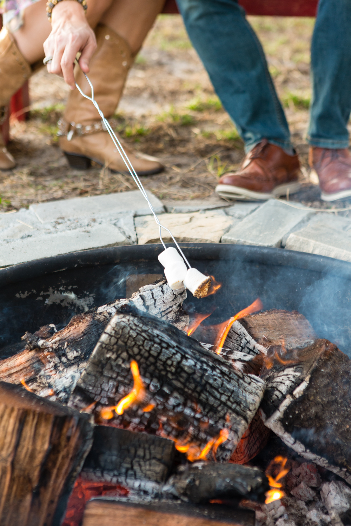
Would a 0.3m slot accommodate the brown leather dress shoe near (x=262, y=174) widthwise? Yes or no?

yes

between the tan suede cowboy boot near (x=107, y=98) and the white shoe sole near (x=255, y=195) which is further from camera

the tan suede cowboy boot

How far from the camera would you say the metal roasting skewer near (x=128, y=166) is?

roughly 1.1m

Checking: how far is the brown leather dress shoe near (x=262, y=174) from the tan suede cowboy boot near (x=107, y=98)?

roughly 0.5m

